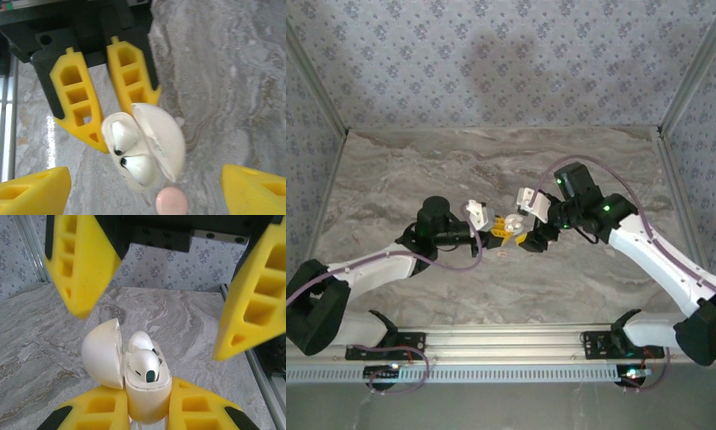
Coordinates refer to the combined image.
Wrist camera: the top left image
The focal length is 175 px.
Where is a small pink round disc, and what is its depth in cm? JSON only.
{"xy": [172, 201], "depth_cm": 26.0}
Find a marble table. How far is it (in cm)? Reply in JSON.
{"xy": [232, 67], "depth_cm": 39.4}
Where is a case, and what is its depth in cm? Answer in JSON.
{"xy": [134, 154], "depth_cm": 9.6}
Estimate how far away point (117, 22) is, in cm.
10.0
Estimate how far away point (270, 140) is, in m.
0.33
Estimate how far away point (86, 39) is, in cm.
11.9
